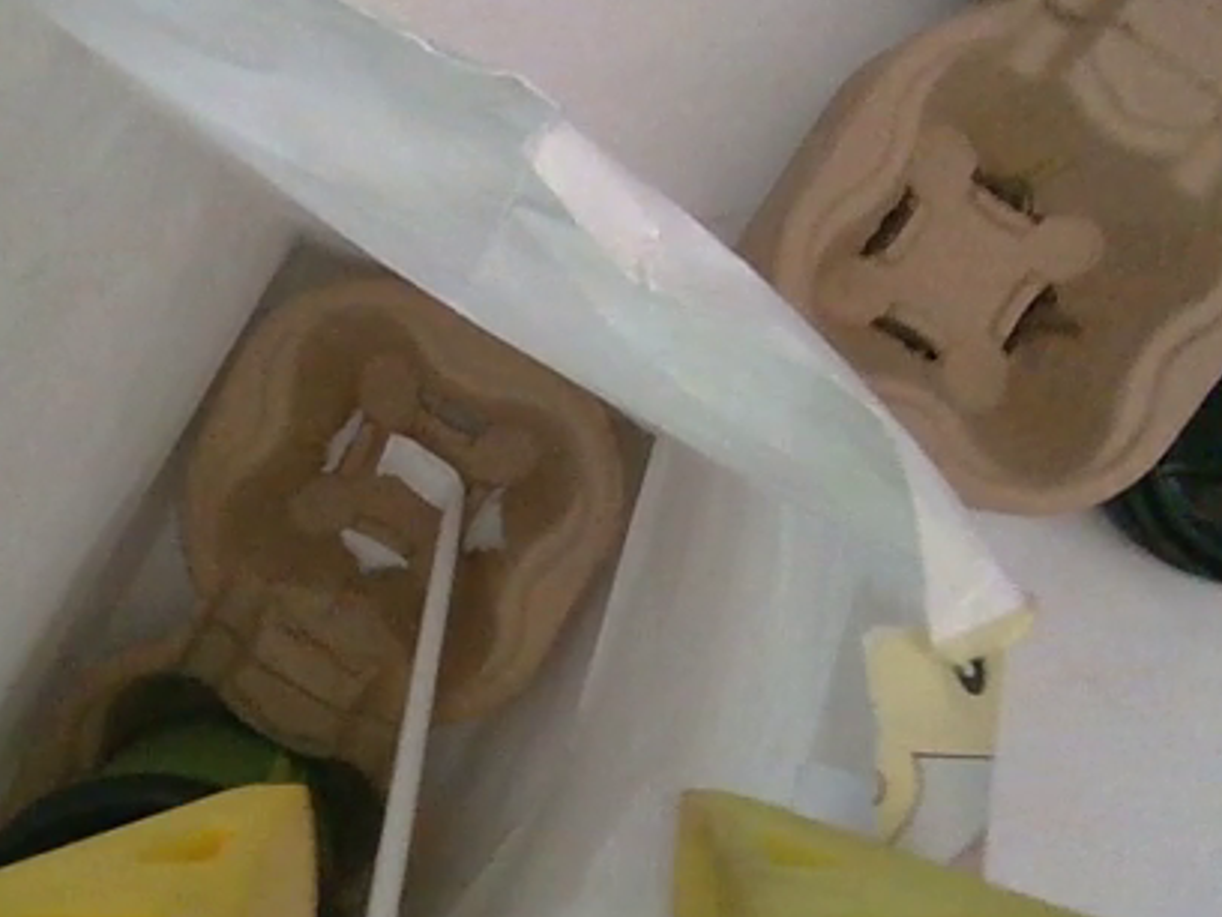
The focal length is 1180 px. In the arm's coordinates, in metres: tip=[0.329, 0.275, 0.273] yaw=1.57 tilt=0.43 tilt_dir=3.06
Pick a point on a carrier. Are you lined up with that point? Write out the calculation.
Carrier: pixel (396, 483)
Going straight down, the gripper lands at: (456, 510)
Error right in the image: about -0.017 m
Error up in the image: about 0.007 m
Image right, in the arm's axes = (cos(yaw), sin(yaw)) = (cos(1.57), sin(1.57)) = (0.001, 1.000)
Image up, in the arm's axes = (-sin(yaw), cos(yaw)) = (-1.000, 0.001)
Move = error right * image right + error up * image up = -0.017 * (0.001, 1.000) + 0.007 * (-1.000, 0.001) = (-0.007, -0.017) m
New position = tip + move = (0.329, 0.275) + (-0.007, -0.017) = (0.322, 0.258) m
Length of the move = sqrt((-0.007)^2 + (-0.017)^2) = 0.018 m
Lined up (within 0.02 m)? 0.018 < 0.02, so yes
